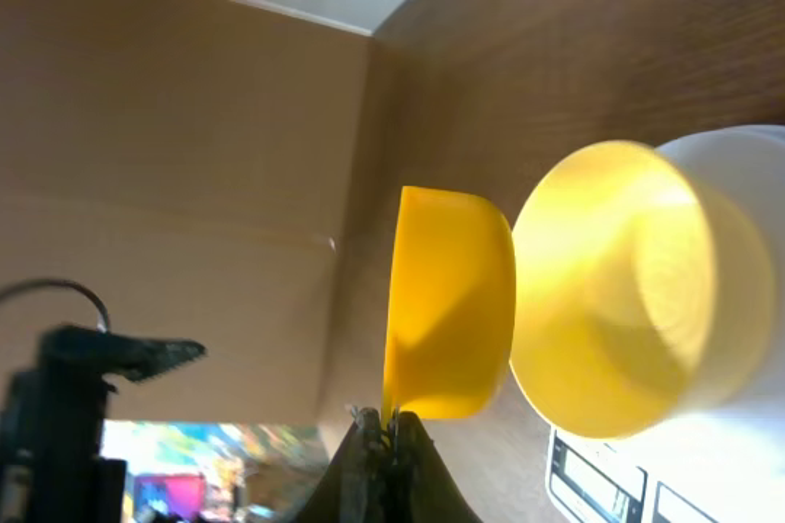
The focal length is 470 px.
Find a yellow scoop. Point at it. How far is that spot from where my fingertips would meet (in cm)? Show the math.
Where the fingertips would meet: pixel (393, 433), depth: about 9.5 cm
Yellow scoop: pixel (451, 291), depth: about 11.5 cm
Ahead = object depth - fingertip depth = 11.5 - 9.5 = 2.0 cm
Right of the fingertips: about 1.4 cm
Down from the fingertips: about -2.7 cm
Distance = sqrt(ahead^2 + right^2 + down^2) = sqrt(2.0^2 + 1.4^2 + (-2.7)^2) = 3.6 cm
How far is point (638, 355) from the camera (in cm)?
21.4
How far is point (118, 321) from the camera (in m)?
0.872
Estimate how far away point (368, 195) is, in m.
0.814
